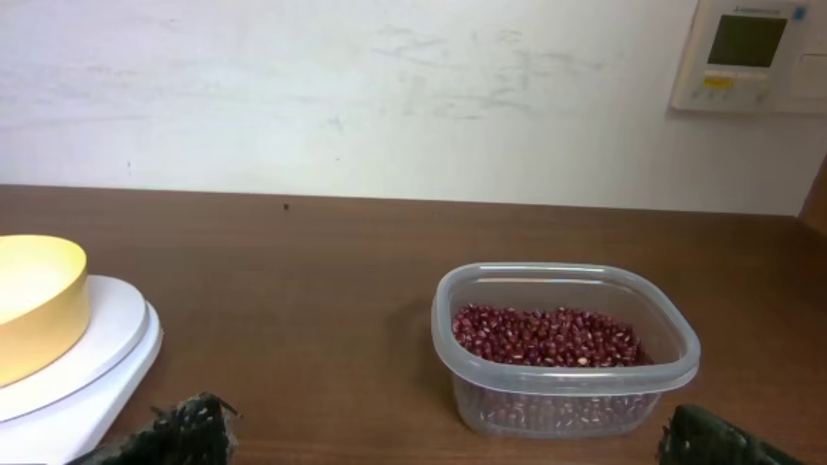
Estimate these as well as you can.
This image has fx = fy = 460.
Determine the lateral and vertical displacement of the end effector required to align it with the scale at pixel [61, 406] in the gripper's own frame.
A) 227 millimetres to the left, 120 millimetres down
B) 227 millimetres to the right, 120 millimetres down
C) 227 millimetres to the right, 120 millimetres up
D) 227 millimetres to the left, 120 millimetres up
A
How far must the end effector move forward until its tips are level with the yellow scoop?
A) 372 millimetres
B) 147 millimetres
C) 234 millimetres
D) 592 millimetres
B
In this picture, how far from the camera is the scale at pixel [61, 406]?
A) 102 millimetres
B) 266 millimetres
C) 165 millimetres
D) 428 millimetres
B
